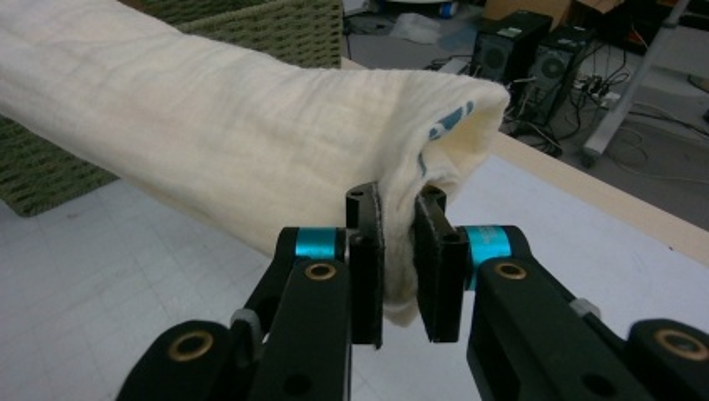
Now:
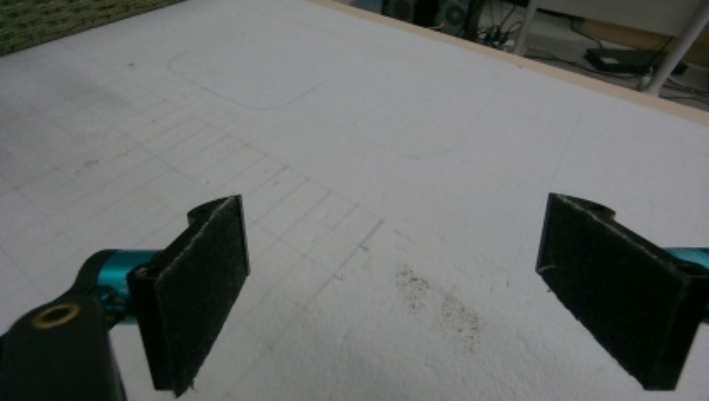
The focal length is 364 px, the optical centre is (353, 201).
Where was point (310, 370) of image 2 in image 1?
out of view
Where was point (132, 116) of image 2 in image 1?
[227, 288]
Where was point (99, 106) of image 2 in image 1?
[196, 266]
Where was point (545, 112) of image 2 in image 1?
out of view
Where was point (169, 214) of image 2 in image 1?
out of view
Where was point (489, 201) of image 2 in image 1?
out of view
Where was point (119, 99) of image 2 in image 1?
[215, 258]
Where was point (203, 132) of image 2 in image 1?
hidden
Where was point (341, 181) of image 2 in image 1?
out of view
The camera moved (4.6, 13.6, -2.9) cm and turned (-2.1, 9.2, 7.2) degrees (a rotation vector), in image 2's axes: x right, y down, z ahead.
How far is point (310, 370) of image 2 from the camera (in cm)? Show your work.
In image 1: out of view, so can't triangulate
Estimated depth ≈ 15.7 cm
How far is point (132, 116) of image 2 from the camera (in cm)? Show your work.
In image 1: (227, 288)
Lens distortion: small
With the camera's turn undone = (227, 288) rotated by (2.1, -9.2, -7.2) degrees = (171, 299)
Shift in y = 299 - 116 = 183 px
Pixels from centre = 299 - 201 = 98 px
Depth = (focal length · move down - pixels from centre · move ahead) / shift = (364 · 13.6 - 98 · (-2.9)) / 183 = (4950.4 - (-284.2)) / 183 = 5234.6 / 183 = 28.6 cm
